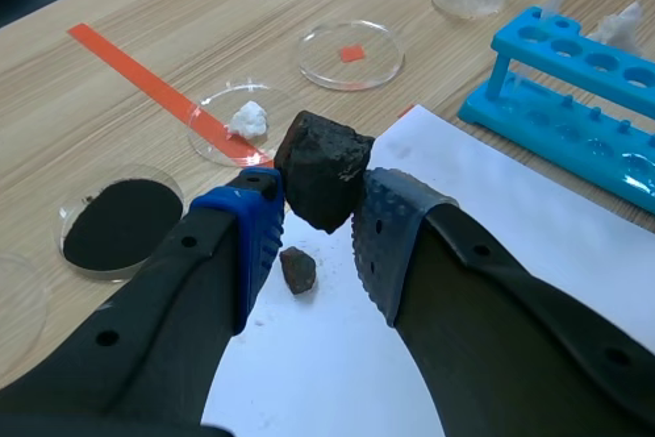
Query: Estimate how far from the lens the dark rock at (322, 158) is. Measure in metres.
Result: Around 0.134 m.
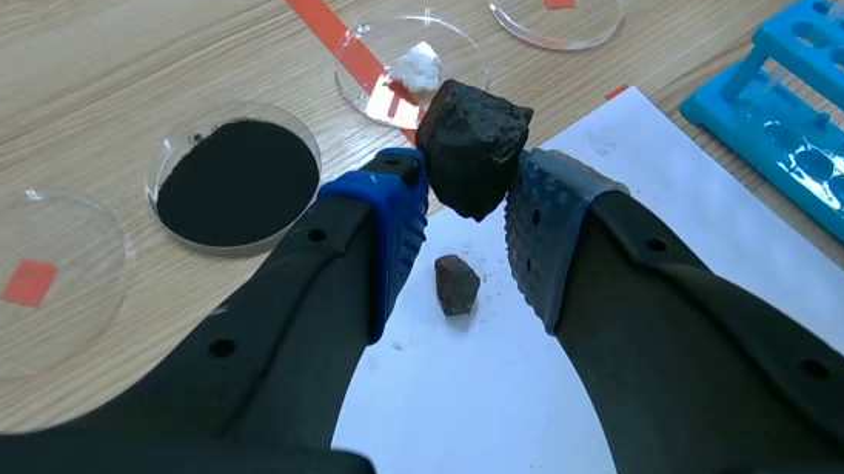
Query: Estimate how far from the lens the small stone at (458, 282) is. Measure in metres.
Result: Around 0.267 m.
